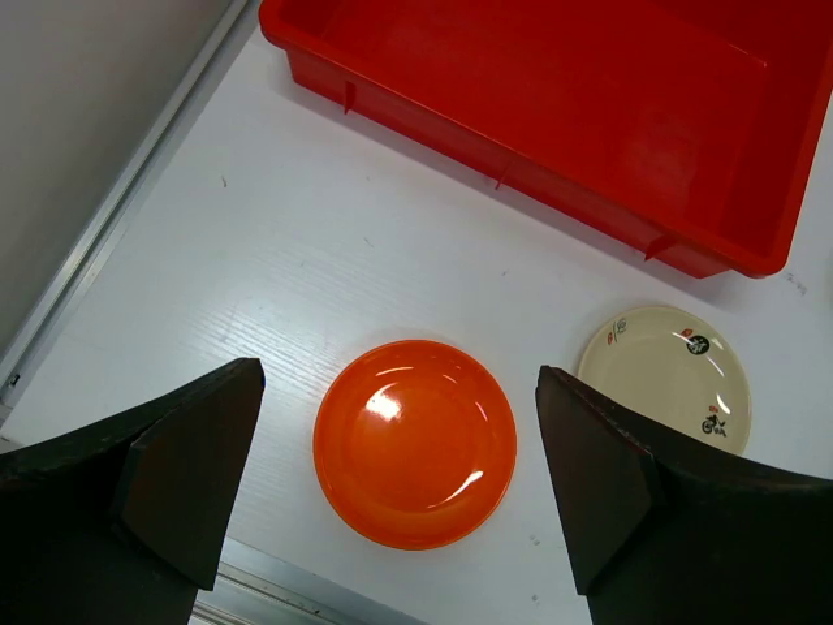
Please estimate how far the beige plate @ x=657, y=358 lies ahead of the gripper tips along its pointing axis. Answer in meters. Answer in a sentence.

The remaining forward travel before the fingers are even with the beige plate @ x=657, y=358 is 0.166 meters.

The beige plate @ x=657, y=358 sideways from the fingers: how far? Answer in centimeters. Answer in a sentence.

Lining my fingers up with the beige plate @ x=657, y=358 takes a sideways move of 20.8 centimeters to the right.

